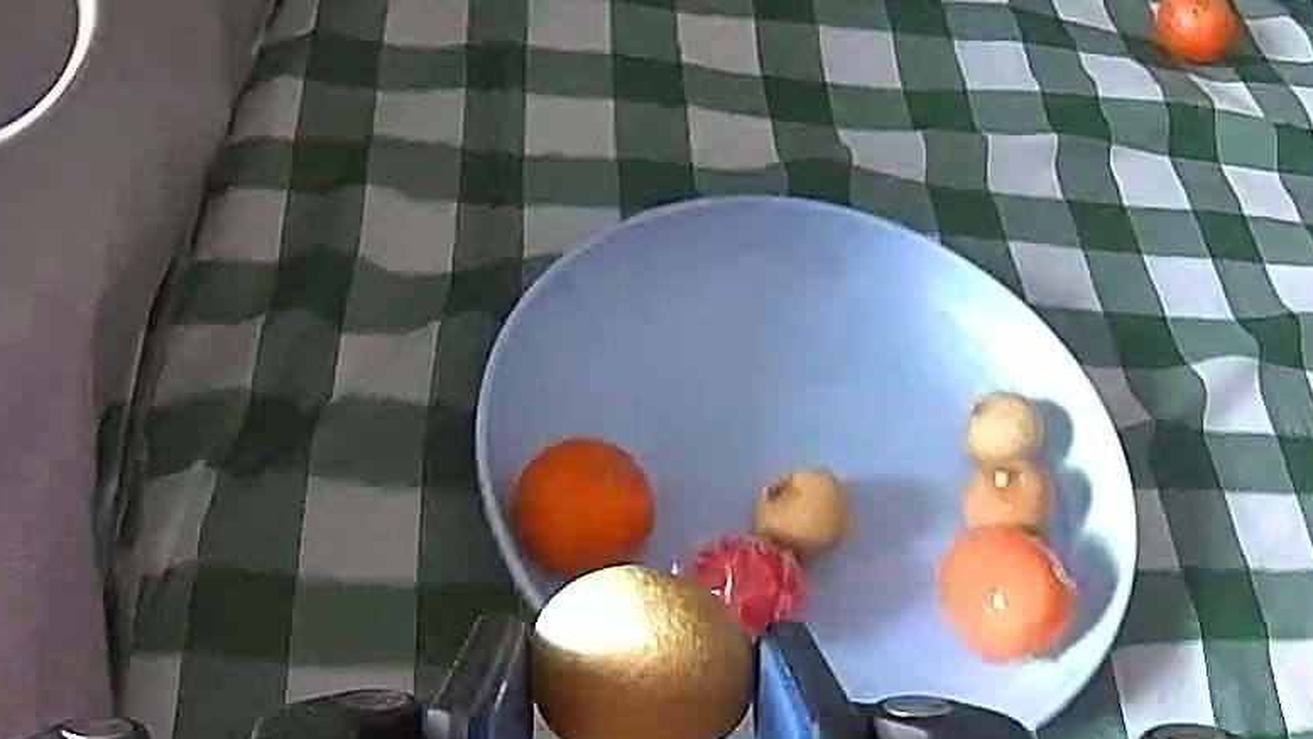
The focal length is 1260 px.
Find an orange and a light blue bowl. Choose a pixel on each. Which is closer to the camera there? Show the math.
Orange: at (585, 501), depth: about 31.9 cm
Light blue bowl: at (735, 340), depth: about 38.8 cm
Comparison: 31.9 < 38.8
Closer to the camera: orange
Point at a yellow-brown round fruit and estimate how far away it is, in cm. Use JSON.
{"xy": [642, 662], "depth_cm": 13.9}
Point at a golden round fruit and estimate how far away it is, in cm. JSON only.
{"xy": [801, 509], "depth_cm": 33.6}
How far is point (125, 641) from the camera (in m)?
0.295
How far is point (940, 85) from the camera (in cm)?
49.7
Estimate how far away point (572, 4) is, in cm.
48.8
